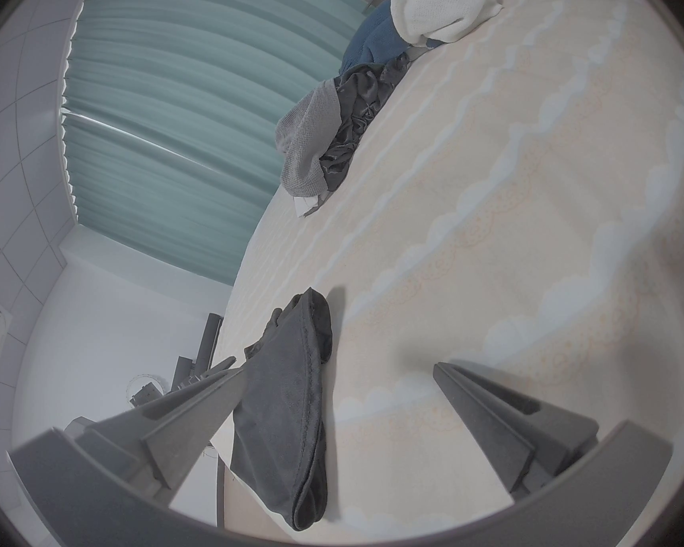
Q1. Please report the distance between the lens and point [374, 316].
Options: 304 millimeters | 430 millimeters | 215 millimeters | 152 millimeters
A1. 152 millimeters

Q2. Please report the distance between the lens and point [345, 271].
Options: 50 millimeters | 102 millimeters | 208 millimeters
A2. 208 millimeters

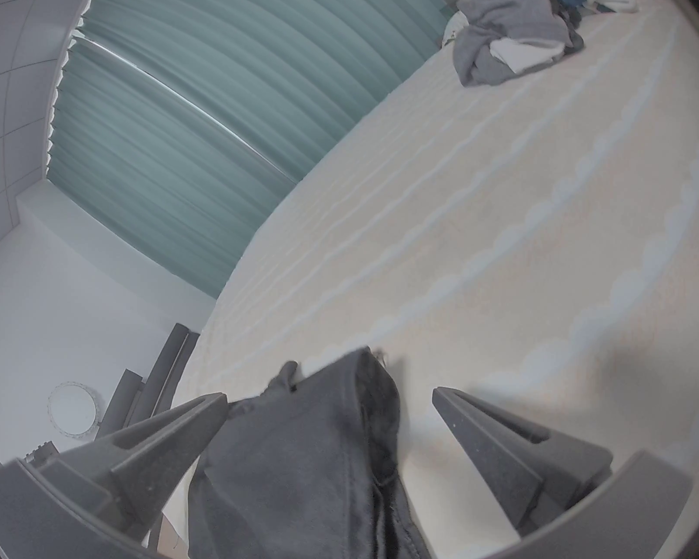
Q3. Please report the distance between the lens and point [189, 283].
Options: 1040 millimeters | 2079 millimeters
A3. 2079 millimeters

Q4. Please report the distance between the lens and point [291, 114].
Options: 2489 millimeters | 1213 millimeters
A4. 1213 millimeters

